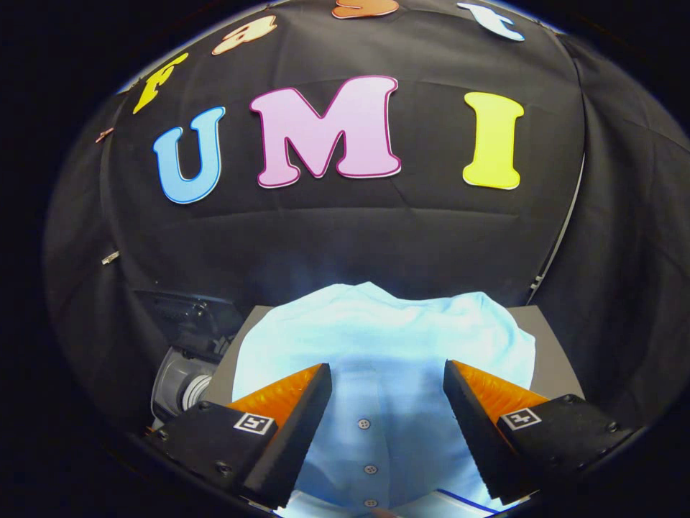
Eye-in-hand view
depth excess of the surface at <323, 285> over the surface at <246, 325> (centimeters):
41.2
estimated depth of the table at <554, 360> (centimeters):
14.1
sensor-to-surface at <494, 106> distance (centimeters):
36.2
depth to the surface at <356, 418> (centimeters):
12.6
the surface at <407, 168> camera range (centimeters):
49.4
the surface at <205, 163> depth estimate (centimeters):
54.4
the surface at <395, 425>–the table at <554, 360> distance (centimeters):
17.6
